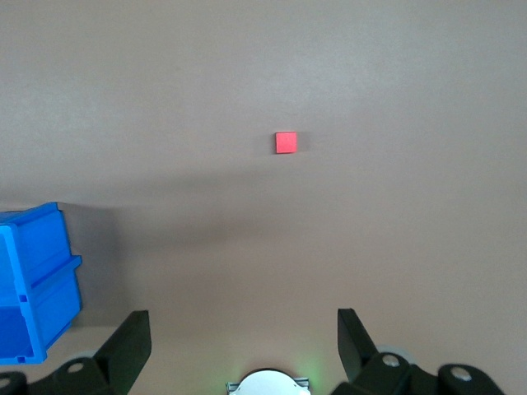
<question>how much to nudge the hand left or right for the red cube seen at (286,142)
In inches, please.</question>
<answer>2.0 inches right</answer>
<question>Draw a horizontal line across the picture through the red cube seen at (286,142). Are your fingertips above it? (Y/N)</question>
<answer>N</answer>
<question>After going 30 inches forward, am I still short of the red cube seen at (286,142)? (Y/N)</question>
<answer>N</answer>
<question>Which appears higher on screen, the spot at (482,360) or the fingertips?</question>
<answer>the fingertips</answer>
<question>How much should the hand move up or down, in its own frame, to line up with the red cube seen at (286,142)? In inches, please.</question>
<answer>4.4 inches up</answer>
